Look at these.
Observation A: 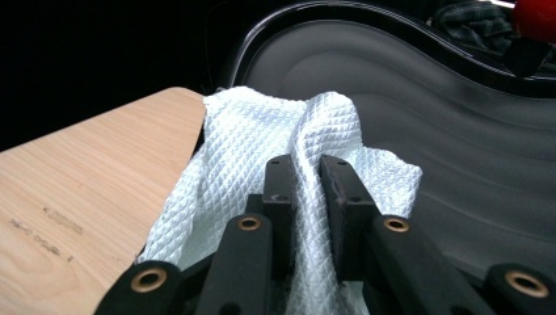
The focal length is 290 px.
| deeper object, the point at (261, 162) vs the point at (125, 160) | The point at (125, 160) |
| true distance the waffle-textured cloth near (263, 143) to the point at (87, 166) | 31.2 cm |
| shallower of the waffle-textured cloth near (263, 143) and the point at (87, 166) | The waffle-textured cloth near (263, 143) |
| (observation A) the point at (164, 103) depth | 49.2 cm |
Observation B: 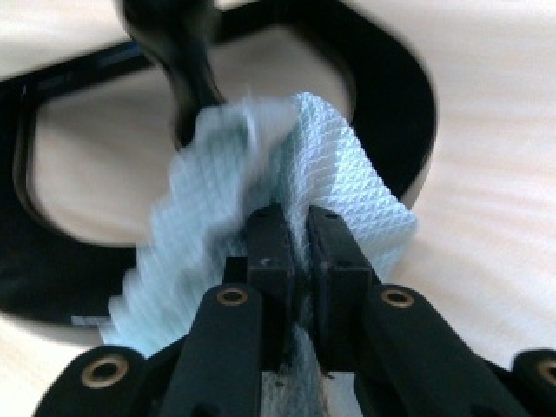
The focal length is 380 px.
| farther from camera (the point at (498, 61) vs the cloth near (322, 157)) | The point at (498, 61) |
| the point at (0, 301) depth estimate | 14.2 cm |
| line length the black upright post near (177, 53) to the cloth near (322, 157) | 6.6 cm |
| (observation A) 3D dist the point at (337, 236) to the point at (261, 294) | 3.3 cm |
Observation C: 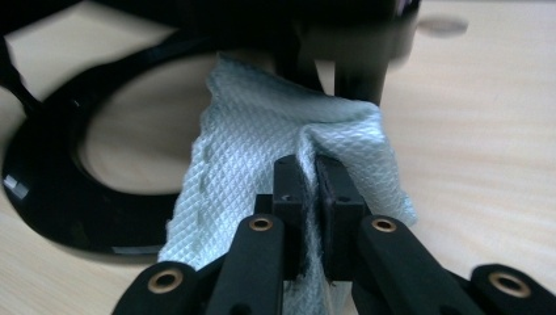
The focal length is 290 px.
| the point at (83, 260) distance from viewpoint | 15.5 cm |
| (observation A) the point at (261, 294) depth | 4.9 cm |
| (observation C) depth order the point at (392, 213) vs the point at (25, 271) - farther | The point at (25, 271) |
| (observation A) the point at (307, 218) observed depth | 8.4 cm |
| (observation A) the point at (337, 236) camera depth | 7.6 cm |
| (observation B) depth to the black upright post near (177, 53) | 13.3 cm |
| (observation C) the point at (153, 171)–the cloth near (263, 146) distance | 12.1 cm |
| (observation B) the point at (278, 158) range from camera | 11.3 cm |
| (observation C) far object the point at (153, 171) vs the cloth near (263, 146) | The point at (153, 171) |
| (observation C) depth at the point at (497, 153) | 17.6 cm |
